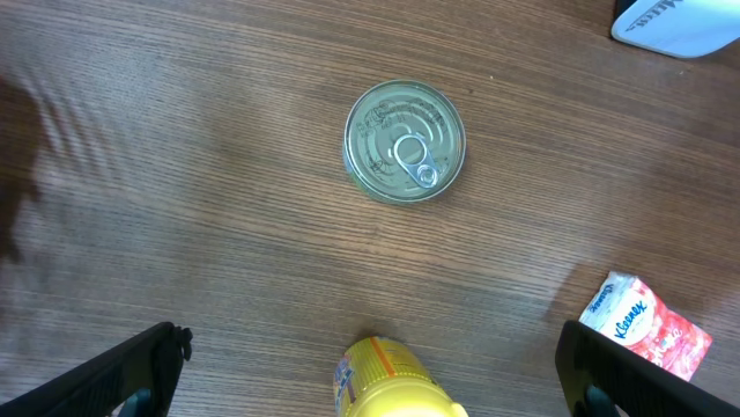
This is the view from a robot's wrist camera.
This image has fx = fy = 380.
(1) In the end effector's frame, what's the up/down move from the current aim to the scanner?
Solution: 7.4 cm up
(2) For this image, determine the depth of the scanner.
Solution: 26.3 cm
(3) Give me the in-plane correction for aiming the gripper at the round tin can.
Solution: 2.2 cm to the right and 0.7 cm up
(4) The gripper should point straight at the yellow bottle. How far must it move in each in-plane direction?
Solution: 1.1 cm to the right and 7.5 cm down
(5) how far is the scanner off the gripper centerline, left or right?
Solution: 22.2 cm to the right
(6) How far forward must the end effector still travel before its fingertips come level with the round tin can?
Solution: 15.4 cm
